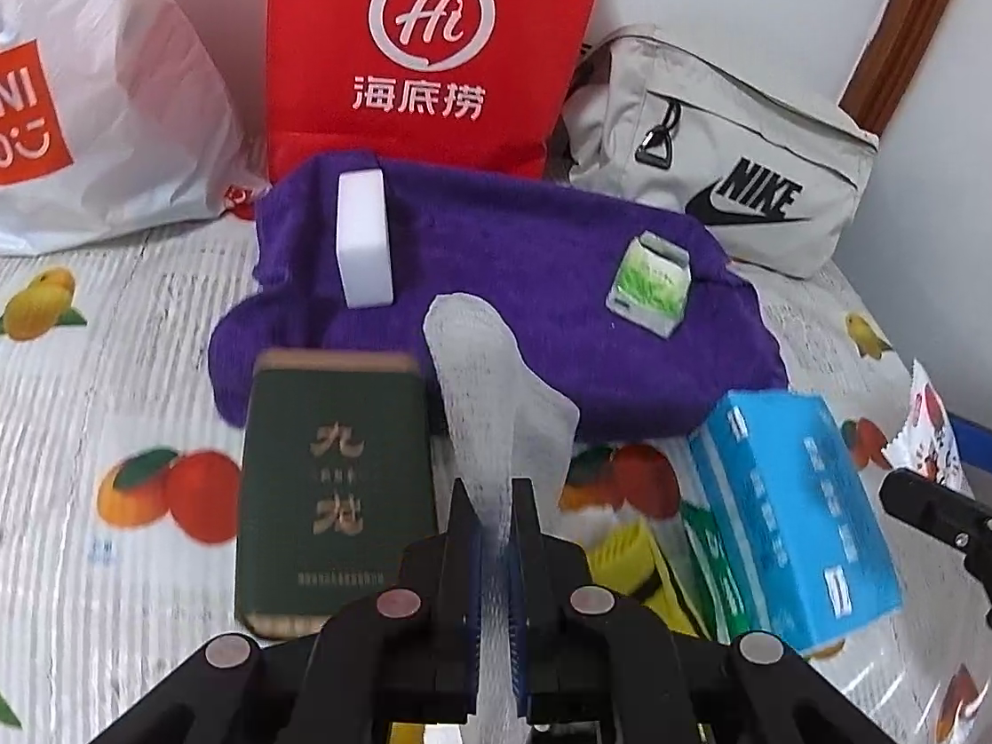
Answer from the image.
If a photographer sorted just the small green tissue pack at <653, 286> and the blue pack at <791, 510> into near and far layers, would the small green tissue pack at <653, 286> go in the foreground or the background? The background.
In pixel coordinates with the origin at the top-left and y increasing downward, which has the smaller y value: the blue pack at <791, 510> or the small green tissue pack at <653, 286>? The small green tissue pack.
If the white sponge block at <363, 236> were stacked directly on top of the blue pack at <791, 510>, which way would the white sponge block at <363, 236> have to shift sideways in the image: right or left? Right.
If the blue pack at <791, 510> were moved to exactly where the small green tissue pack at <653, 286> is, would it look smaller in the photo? Yes.
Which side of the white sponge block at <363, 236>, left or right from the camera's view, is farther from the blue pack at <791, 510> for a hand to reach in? Left.
